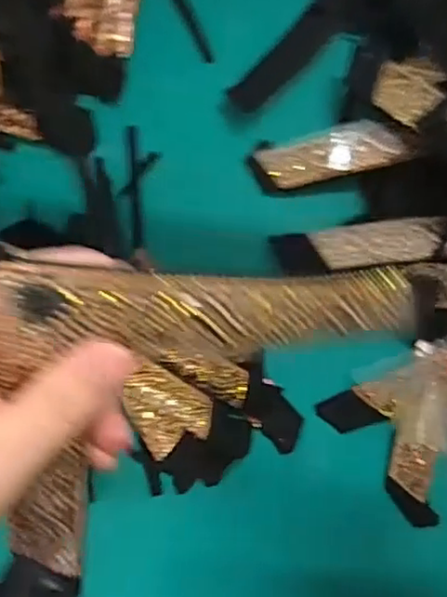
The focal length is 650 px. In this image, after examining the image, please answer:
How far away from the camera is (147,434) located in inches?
17.48

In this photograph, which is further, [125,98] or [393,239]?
[125,98]

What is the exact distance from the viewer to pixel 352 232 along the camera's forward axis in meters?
0.446

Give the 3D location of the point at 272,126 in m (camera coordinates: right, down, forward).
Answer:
(0.036, -0.122, 0.481)

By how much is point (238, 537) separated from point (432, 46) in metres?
0.372

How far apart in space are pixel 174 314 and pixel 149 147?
0.300 m

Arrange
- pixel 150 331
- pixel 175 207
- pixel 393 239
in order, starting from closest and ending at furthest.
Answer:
1. pixel 150 331
2. pixel 393 239
3. pixel 175 207

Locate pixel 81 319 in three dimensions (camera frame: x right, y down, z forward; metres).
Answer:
(-0.044, 0.007, 0.207)

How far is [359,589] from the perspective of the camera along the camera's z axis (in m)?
0.458

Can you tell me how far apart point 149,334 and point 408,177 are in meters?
0.295

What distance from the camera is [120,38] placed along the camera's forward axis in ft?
1.606

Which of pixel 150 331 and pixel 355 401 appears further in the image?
pixel 355 401

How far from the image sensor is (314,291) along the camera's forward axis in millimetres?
223

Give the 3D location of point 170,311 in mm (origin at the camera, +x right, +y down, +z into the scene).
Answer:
(-17, 5, 210)

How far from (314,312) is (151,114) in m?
0.311

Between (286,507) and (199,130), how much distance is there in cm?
28.6

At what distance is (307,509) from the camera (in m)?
0.474

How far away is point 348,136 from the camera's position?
18.28 inches

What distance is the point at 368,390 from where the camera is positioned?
0.451m

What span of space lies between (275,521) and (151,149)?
0.951 feet

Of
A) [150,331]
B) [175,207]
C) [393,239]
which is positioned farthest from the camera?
[175,207]

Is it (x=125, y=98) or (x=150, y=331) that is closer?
(x=150, y=331)

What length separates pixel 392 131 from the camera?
0.456 m
